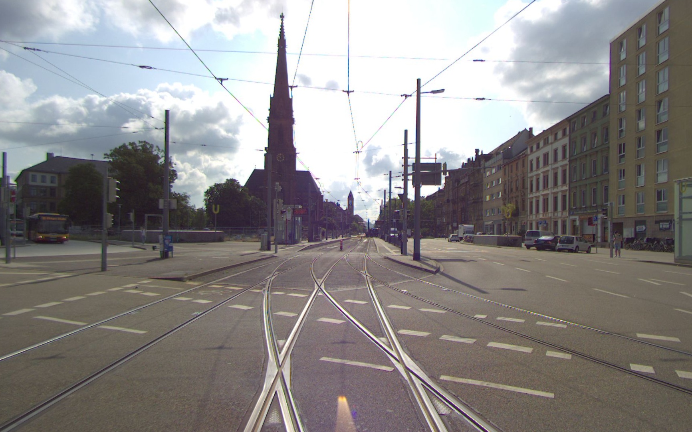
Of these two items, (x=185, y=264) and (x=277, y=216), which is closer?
(x=185, y=264)

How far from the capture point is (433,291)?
992 centimetres

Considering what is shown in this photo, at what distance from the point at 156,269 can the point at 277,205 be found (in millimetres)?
17213

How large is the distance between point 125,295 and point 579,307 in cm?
976

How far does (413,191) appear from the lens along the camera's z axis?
27656mm

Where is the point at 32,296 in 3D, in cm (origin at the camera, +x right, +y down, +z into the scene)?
(-678, 168, 849)

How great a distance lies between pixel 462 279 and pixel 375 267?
16.4 ft

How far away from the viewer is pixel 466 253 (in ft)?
84.6

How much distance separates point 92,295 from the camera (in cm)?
893

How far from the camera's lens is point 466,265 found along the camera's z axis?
17571 mm

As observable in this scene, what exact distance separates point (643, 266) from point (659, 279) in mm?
5878

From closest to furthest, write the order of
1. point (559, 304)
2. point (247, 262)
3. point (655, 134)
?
1. point (559, 304)
2. point (247, 262)
3. point (655, 134)

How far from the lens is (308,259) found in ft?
69.2

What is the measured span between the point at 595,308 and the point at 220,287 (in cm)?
876

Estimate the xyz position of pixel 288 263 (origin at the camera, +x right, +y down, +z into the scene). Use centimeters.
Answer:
(-268, 213, 1831)

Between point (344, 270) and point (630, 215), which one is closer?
point (344, 270)

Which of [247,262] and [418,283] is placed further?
[247,262]

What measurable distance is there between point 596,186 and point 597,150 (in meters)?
4.21

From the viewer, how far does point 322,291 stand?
9739mm

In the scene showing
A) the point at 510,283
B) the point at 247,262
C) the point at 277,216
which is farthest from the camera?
the point at 277,216

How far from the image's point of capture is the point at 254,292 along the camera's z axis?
944 cm

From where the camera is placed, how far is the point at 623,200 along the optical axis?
1670 inches

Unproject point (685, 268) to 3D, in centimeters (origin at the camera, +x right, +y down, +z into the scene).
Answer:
(1433, 213, 1644)
